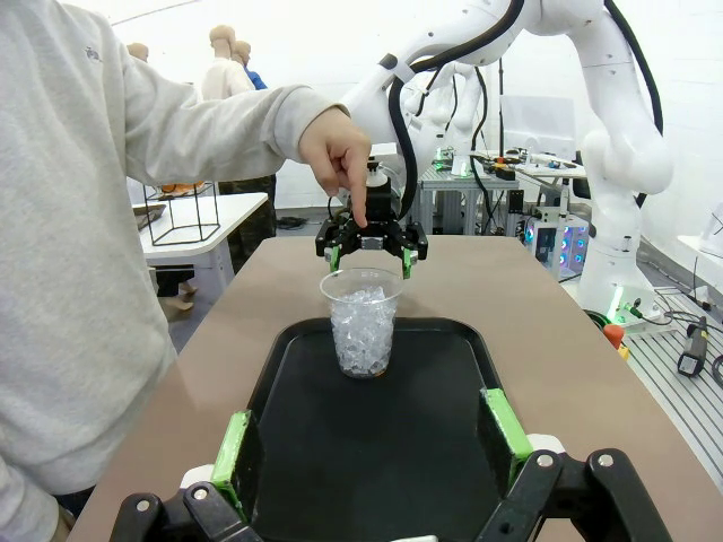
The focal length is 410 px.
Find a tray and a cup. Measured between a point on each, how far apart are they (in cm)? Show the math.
Tray: pixel (375, 460), depth ≈ 35.0 cm
Cup: pixel (363, 343), depth ≈ 43.2 cm
Gap in the image plane ≈ 9.7 cm
Depth gap = 43.2 - 35.0 = 8.2 cm
Total distance = √(gap in the image plane² + depth gap²) = √(9.7² + 8.2²) = 12.7 cm
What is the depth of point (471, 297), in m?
0.64
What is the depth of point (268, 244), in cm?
88.8
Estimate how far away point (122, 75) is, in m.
0.42
